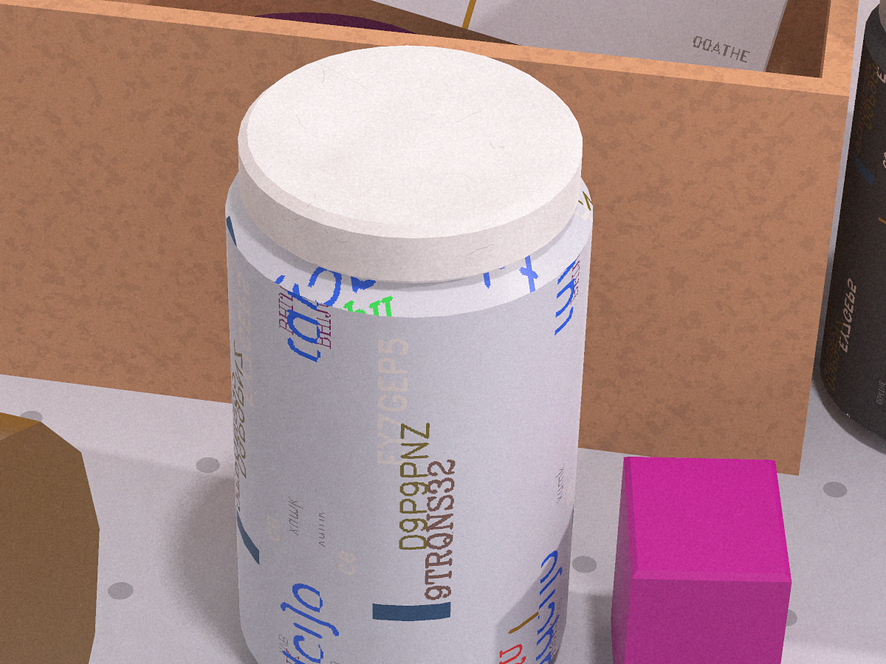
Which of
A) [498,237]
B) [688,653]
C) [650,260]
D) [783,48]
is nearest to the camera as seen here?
[498,237]

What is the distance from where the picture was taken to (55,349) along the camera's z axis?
0.733 meters

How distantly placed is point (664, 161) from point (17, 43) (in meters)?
0.166

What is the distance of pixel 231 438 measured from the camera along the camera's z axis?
722 millimetres

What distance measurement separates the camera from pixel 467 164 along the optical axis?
0.566 metres

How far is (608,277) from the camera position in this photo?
686 mm

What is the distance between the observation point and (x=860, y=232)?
694 millimetres

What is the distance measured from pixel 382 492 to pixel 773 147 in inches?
5.57

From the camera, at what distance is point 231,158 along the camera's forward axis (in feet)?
2.244

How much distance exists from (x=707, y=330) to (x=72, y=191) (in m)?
0.170

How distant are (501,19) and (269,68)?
0.148 meters

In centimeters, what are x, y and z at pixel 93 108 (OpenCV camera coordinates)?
(-9.0, -5.7, 68.2)

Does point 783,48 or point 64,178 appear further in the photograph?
point 783,48

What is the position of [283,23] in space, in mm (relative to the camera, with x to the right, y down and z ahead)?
(-40, -77, 663)

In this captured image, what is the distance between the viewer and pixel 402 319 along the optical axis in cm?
55.7

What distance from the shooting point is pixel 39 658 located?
506 millimetres
